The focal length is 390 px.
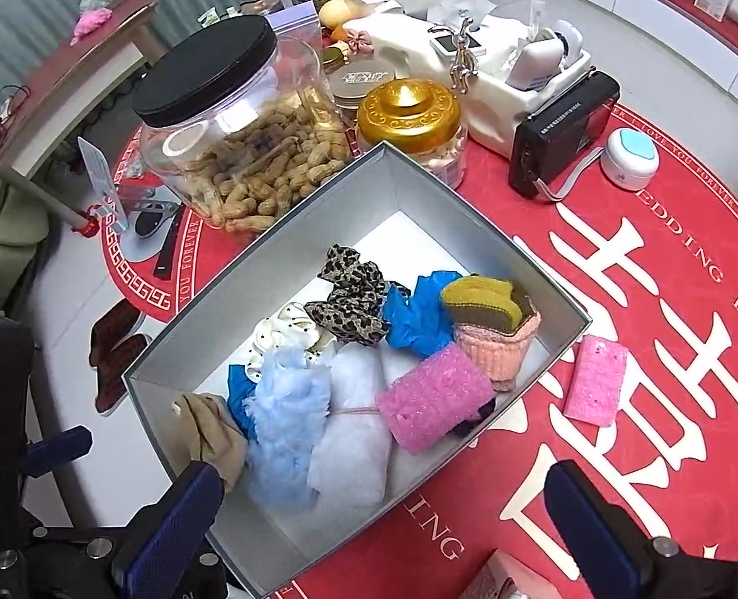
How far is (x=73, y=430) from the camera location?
0.177 metres

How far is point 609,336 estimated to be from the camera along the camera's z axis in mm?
295

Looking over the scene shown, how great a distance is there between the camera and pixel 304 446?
253 millimetres

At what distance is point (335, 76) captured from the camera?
1.214ft

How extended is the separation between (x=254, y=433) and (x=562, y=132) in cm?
35.1

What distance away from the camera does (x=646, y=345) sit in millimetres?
284

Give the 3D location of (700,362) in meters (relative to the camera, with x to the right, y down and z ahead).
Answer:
(0.314, 0.046, 0.265)

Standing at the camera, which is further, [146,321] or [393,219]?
[146,321]

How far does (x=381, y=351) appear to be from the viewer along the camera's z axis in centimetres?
32.2

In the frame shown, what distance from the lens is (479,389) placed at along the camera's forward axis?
0.762 ft

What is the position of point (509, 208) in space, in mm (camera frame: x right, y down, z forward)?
(136, -92, 357)

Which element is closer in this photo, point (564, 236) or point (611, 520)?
point (611, 520)

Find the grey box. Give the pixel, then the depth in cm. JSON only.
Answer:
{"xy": [442, 189], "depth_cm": 26.9}

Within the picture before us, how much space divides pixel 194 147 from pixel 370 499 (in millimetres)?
271

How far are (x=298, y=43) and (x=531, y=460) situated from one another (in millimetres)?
377

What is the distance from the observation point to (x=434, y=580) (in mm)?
251

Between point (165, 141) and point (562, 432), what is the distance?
1.225 feet

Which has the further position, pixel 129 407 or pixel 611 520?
pixel 129 407
